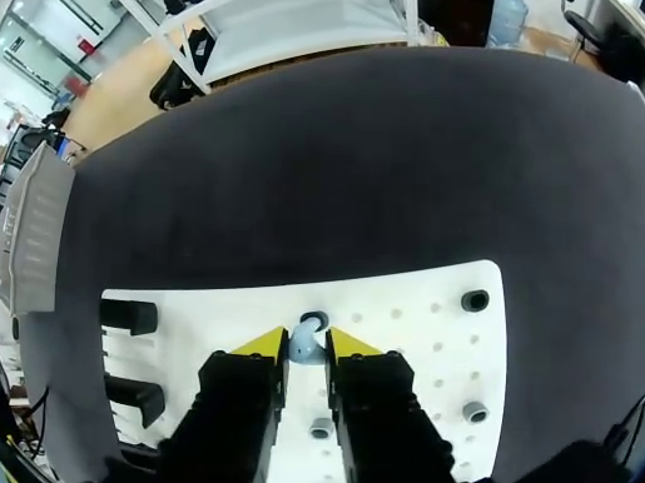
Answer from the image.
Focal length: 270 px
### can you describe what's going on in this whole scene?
a black gripper with yellow tips is holding a small light blue piece over a white board with holes and a few pegs or fittings on it. the board sits on a dark tabletop, with a grey plastic bin off to the left. behind the table there's a room with a white shelf, a wooden-looking floor and some chairs.

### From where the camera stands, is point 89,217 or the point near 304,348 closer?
point near 304,348

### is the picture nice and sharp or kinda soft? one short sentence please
it's a bit soft and grainy, especially in the background.

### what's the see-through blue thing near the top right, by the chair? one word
jug

